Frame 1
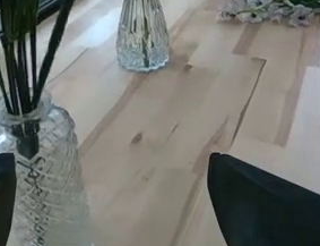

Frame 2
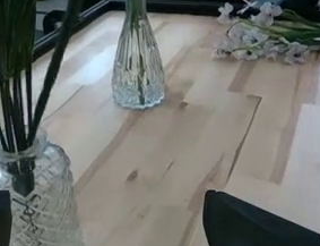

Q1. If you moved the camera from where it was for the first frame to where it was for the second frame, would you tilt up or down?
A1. Up

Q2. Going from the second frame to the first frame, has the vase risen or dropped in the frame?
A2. Risen

